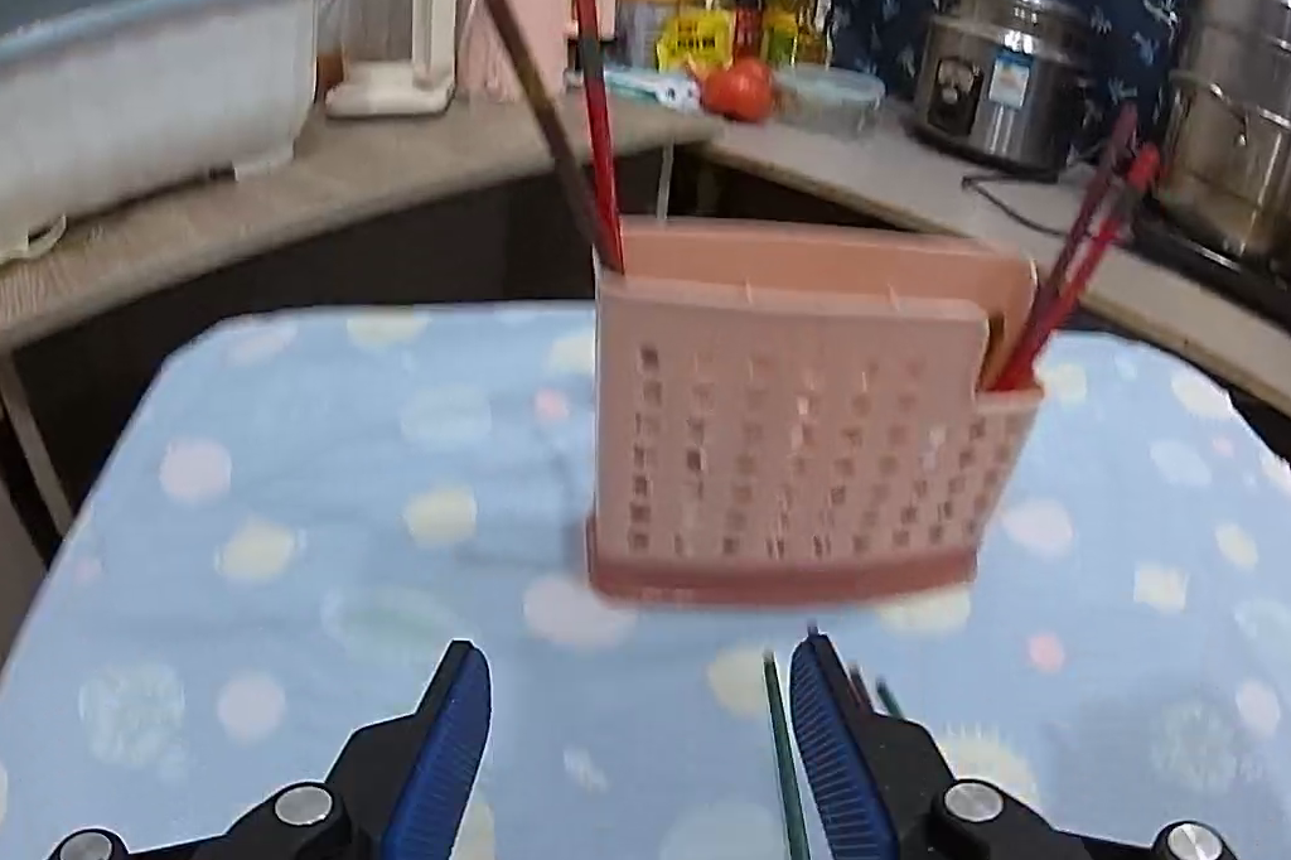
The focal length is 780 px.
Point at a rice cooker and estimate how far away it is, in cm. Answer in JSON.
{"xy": [1002, 73], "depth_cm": 85.0}
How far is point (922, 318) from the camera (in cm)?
25.1
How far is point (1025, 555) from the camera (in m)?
0.364
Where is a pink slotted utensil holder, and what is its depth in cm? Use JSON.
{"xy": [788, 439], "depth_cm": 28.5}
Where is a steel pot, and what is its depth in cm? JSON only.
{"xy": [1267, 124], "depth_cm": 57.0}
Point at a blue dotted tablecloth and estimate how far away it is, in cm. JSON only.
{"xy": [334, 515], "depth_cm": 35.6}
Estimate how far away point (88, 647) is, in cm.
27.7
